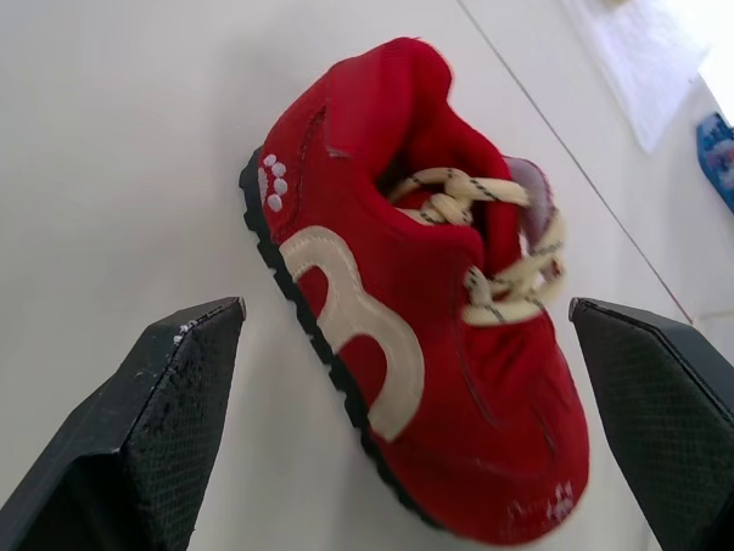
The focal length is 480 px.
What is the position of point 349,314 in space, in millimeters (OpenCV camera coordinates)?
(-5, 11, 133)

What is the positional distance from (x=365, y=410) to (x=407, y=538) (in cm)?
4.0

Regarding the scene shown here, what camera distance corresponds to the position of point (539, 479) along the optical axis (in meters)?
0.136

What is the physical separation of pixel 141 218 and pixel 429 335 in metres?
0.079

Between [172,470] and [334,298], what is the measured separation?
0.241ft

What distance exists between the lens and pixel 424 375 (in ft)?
0.420

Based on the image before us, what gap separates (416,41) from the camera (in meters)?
0.122

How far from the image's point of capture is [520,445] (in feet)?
0.436

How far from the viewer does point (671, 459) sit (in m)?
0.068

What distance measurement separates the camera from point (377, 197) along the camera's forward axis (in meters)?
0.119

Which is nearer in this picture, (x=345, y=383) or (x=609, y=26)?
(x=345, y=383)

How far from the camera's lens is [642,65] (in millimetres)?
403

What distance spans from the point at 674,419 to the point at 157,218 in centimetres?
11.8

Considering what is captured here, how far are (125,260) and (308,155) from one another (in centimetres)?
5.3

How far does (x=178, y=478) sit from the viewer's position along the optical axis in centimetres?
6.8

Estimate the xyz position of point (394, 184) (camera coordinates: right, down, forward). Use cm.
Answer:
(0.8, -2.7, 14.3)

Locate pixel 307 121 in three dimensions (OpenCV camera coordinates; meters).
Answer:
(-0.016, -0.041, 0.127)

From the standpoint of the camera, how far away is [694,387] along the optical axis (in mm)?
65

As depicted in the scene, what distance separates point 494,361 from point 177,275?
3.40 inches

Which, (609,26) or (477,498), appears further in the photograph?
(609,26)
